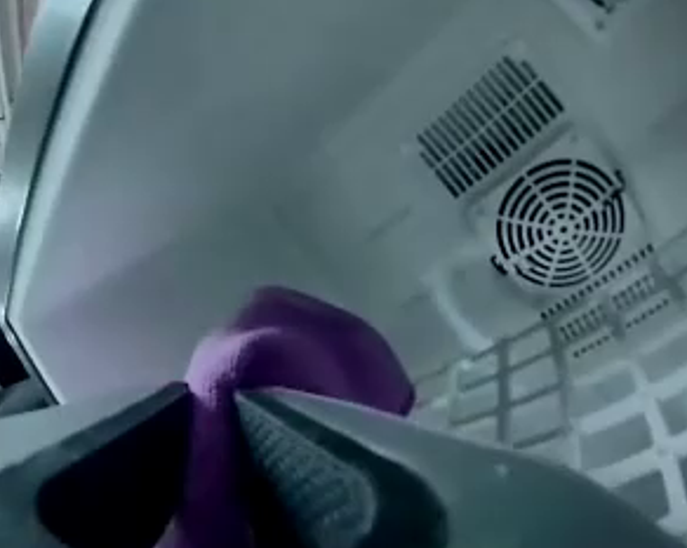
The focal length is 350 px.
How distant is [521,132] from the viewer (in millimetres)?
218

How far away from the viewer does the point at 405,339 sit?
0.31 m

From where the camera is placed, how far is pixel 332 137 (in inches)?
9.88

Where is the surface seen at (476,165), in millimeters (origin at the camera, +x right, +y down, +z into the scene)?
(90, -68, 236)

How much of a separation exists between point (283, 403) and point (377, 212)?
0.637 ft

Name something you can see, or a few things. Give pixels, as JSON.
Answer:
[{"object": "fan grille", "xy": [558, 219]}]

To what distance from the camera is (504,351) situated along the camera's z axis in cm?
28.9

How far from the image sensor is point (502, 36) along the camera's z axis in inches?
7.63

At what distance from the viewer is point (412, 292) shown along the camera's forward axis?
0.29 metres

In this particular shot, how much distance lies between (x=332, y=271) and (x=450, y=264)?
94mm

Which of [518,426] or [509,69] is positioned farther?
[518,426]

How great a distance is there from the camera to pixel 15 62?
1.35 meters

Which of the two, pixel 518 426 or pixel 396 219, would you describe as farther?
pixel 518 426

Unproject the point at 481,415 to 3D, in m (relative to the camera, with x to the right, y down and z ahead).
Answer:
(0.124, 0.123, 0.324)

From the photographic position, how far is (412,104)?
228 millimetres

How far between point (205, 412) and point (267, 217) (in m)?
0.21

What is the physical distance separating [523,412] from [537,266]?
0.458 feet

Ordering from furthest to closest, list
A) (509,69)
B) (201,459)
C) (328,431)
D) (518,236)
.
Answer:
1. (518,236)
2. (509,69)
3. (201,459)
4. (328,431)
